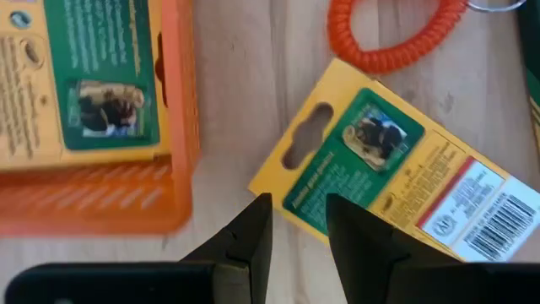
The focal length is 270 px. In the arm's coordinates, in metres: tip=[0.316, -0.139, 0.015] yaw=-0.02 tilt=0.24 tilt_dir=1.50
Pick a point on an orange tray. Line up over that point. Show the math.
Orange tray: at (128, 198)
Going straight down, the gripper lands at: (294, 195)
Error right in the image: about -0.056 m
Error up in the image: about 0.009 m
Image right, in the arm's axes = (cos(yaw), sin(yaw)) = (cos(-0.02), sin(-0.02)) = (1.000, -0.020)
Image up, in the arm's axes = (-sin(yaw), cos(yaw)) = (0.020, 1.000)
Move = error right * image right + error up * image up = -0.056 * (1.000, -0.020) + 0.009 * (0.020, 1.000) = (-0.056, 0.010) m
Target = tip + move = (0.316, -0.139) + (-0.056, 0.010) = (0.260, -0.129) m
Length of the move = sqrt((-0.056)^2 + 0.010^2) = 0.057 m
Lined up before the move (within 0.02 m)? 0.057 >= 0.02, so no
